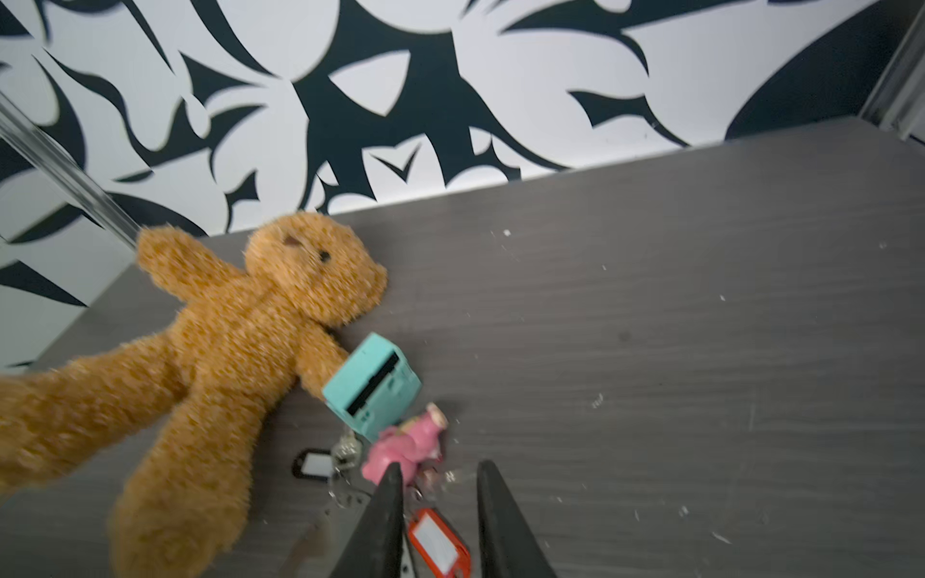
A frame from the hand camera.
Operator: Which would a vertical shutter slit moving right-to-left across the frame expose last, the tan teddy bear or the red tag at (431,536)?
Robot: the tan teddy bear
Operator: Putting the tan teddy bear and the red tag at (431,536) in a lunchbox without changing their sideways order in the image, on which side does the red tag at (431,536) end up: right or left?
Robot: right
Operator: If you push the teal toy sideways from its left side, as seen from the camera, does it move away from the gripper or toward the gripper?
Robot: toward the gripper
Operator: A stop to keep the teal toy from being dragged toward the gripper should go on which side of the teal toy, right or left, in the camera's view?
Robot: right
